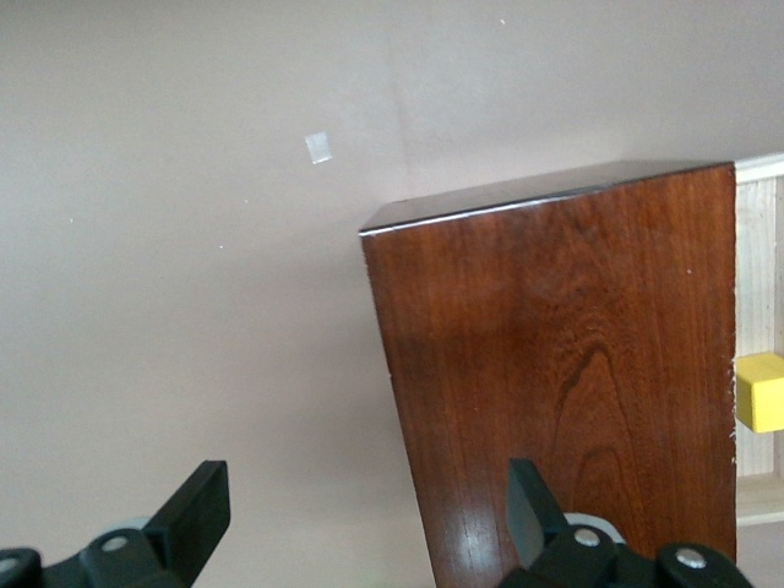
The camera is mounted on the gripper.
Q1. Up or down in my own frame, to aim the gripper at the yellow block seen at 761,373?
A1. down

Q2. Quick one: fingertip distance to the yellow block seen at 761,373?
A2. 404 millimeters

